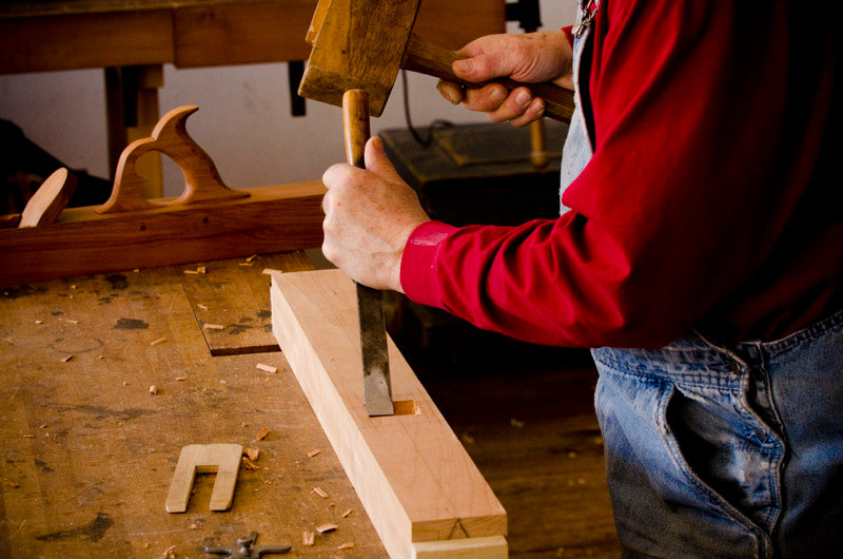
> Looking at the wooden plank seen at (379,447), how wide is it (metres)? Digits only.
0.10
